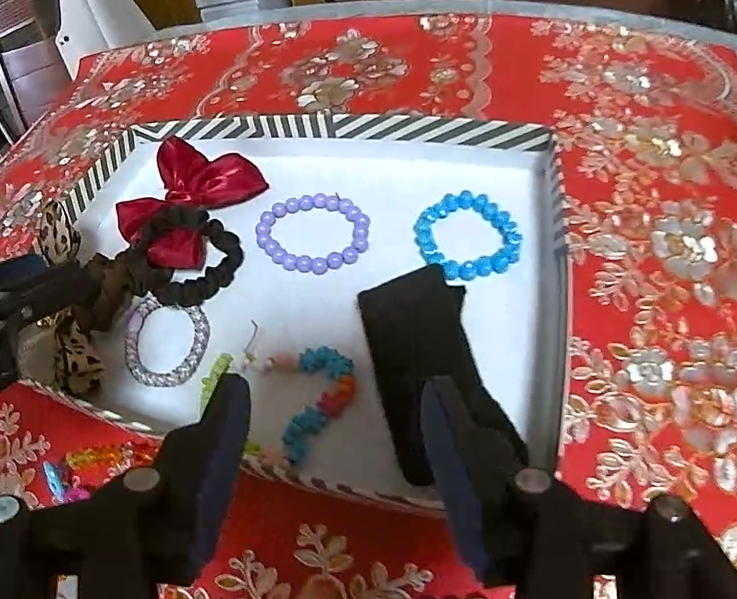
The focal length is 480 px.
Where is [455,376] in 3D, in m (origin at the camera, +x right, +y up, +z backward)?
(0.033, -0.029, -0.179)

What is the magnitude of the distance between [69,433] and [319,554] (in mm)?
159

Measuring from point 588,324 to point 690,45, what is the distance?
0.41m

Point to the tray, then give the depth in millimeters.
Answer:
(281, 306), 262 millimeters

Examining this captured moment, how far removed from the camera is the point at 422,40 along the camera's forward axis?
1.454 ft

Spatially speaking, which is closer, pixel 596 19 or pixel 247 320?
pixel 247 320

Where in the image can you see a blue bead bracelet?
(467,235)

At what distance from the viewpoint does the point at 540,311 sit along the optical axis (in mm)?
236

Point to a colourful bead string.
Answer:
(322, 403)

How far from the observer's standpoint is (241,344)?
0.25m

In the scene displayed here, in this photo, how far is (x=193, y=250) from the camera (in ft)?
0.89

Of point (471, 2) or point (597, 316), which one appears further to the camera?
point (471, 2)

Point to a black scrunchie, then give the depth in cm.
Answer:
(227,265), 27.7 cm

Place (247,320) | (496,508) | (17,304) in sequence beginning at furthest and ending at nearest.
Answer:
(247,320) > (17,304) > (496,508)

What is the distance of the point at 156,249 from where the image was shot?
26.5cm

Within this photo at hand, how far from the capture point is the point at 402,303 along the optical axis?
218 millimetres

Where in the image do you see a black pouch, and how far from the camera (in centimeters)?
(416, 356), 19.4 centimeters

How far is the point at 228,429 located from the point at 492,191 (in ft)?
0.79

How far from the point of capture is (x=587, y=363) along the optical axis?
219 millimetres

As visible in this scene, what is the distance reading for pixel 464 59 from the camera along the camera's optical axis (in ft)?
1.34

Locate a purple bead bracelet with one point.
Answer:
(314, 235)

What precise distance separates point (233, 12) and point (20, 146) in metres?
0.81

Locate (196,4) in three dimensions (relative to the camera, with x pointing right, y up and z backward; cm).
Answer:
(-44.8, 78.4, -104.2)
